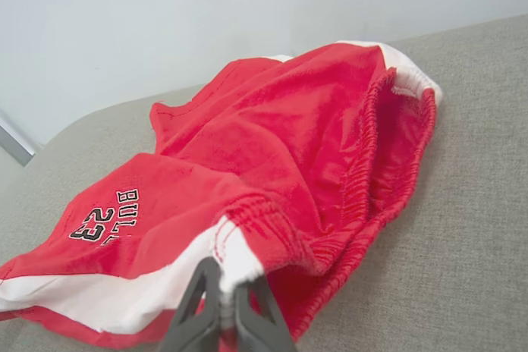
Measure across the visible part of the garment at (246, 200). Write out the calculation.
True size ~ 25.8 cm
Edges: (98, 344), (399, 53)
Size in pixels = sqrt((399 - 98)**2 + (344 - 53)**2) = 419 px
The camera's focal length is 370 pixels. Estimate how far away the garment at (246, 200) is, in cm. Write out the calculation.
Depth = focal length * true size / size in pixels = 370 * 25.8 / 419 = 22.8 cm
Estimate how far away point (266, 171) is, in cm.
21.8
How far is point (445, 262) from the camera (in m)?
0.158
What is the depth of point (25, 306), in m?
0.253
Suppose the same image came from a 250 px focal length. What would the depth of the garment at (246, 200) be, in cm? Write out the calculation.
Depth = focal length * true size / size in pixels = 250 * 25.8 / 419 = 15.4 cm
